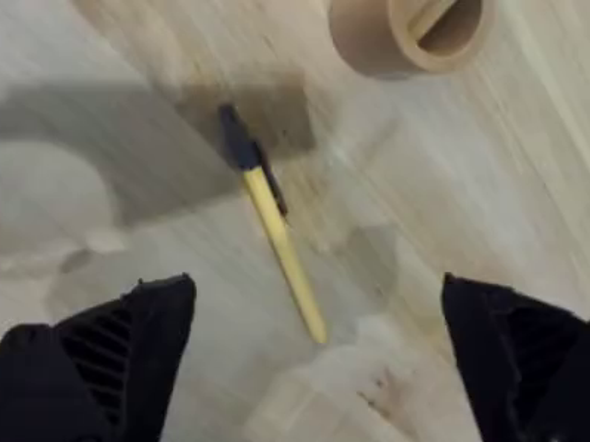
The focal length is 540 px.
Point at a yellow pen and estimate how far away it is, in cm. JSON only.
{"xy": [241, 145], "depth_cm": 26.9}
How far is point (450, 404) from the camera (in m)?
0.39
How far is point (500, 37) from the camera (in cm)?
32.7
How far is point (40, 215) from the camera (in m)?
0.24
